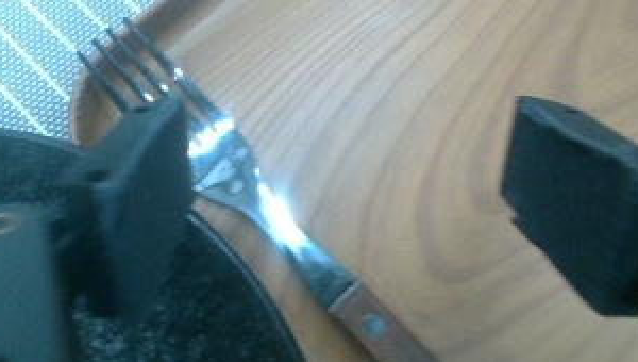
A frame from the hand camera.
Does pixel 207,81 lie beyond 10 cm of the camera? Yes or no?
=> yes
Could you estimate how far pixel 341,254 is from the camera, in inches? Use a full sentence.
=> Measured from the camera, pixel 341,254 is 5.6 in away.
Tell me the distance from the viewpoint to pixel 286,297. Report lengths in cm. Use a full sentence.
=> Pixel 286,297 sits 13.6 cm from the camera.
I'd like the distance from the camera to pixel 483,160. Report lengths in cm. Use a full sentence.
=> The camera is separated from pixel 483,160 by 15.2 cm.
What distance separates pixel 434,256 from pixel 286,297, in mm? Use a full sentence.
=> The Euclidean distance from pixel 434,256 to pixel 286,297 measures 47 mm.
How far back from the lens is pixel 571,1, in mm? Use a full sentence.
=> The depth of pixel 571,1 is 168 mm.
